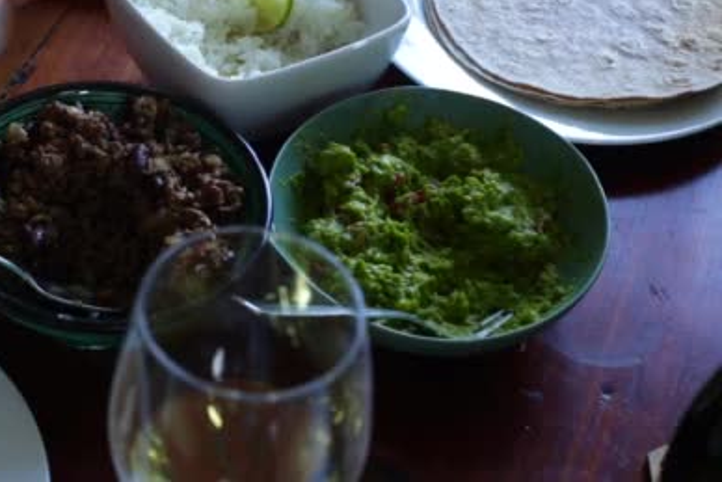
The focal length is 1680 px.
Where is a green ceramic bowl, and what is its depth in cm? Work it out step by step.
Pixel: (486, 121)
Edge pixels: (300, 129), (605, 244)
Size in the image = sqrt((605 - 300)^2 + (244 - 129)^2) = 326 px
Actual size: about 15.0 cm
Distance = focal length * actual size / size in the image = 1680 * 15.0 / 326 = 77.3 cm
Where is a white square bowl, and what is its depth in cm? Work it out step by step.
Pixel: (280, 84)
Edge pixels: (112, 13), (399, 43)
Size in the image = sqrt((399 - 112)^2 + (43 - 13)^2) = 289 px
Actual size: about 13.8 cm
Distance = focal length * actual size / size in the image = 1680 * 13.8 / 289 = 80.2 cm
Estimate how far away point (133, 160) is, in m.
0.74
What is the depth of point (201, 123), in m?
0.77
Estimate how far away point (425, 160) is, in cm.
77.7
